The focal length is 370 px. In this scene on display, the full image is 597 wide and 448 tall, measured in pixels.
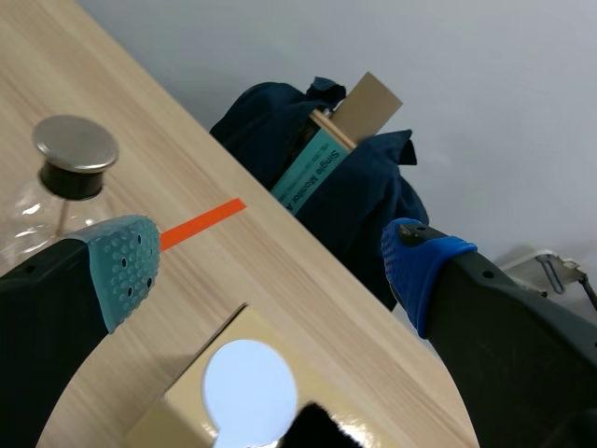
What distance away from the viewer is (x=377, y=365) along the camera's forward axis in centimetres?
47.8

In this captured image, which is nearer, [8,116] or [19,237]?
[19,237]

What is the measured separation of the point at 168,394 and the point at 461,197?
1.51 metres

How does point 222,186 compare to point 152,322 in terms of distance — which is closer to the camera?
point 152,322

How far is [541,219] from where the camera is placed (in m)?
1.71

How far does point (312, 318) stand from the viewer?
467 mm

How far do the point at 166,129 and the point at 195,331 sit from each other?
1.042ft

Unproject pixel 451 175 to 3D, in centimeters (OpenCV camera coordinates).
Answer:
(57.1, -18.3, 141.7)

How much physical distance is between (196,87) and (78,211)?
838mm

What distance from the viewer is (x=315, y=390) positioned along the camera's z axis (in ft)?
0.92

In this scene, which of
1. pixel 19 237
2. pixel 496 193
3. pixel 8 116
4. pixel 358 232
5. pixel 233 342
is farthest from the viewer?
pixel 496 193

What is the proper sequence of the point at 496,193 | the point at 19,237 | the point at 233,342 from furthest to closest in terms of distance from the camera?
the point at 496,193 → the point at 19,237 → the point at 233,342

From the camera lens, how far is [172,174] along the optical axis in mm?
488

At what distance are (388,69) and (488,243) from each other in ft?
3.78

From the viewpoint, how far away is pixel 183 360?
34.4 cm

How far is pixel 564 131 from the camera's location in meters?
1.33

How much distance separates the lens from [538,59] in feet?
3.57

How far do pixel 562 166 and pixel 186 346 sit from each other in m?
1.65

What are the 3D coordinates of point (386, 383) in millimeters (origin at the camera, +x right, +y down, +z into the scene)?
(106, 207, 467)

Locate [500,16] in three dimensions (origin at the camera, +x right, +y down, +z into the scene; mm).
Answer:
(530, -556, 973)

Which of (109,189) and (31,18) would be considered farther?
(31,18)

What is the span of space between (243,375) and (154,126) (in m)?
0.41

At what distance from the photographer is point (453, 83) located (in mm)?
1112
